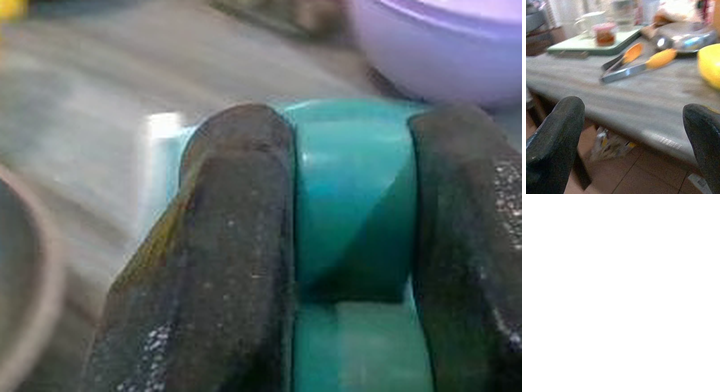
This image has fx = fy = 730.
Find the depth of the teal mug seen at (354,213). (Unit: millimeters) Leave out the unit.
83
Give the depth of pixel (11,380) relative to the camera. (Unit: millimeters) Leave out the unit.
193
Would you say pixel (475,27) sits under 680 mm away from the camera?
yep
